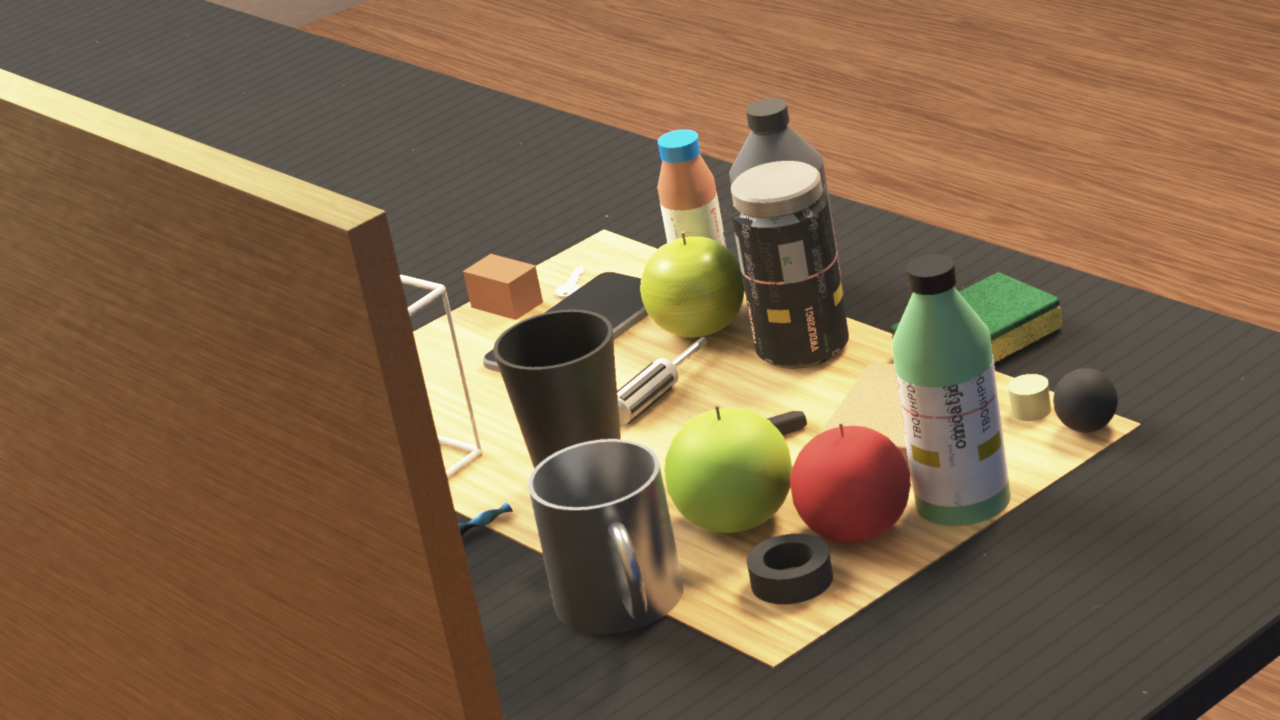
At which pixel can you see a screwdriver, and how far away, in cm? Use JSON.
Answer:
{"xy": [651, 384], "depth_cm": 214.9}

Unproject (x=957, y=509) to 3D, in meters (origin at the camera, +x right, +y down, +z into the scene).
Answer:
(0.204, 0.096, 1.945)

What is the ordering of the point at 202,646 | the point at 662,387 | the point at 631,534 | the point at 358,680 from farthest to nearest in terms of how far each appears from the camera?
the point at 662,387 → the point at 631,534 → the point at 202,646 → the point at 358,680

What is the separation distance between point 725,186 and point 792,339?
0.336 m

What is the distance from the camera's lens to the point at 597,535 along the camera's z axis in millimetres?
1876

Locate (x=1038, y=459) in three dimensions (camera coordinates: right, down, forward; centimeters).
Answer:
(26.3, 6.6, 200.6)

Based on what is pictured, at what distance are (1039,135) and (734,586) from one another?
2.143 meters

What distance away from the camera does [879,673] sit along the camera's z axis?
1.826 m

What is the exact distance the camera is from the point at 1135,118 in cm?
397.6

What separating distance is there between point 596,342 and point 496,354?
75mm

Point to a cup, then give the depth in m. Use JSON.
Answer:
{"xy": [560, 379], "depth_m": 1.994}

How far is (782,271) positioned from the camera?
212.7 centimetres

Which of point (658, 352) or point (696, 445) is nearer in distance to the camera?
point (696, 445)

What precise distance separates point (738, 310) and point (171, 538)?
77.3 cm

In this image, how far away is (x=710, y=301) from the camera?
219.8 cm

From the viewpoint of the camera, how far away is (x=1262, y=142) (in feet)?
12.633

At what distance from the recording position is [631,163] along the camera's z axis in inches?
99.69

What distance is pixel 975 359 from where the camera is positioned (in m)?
1.901
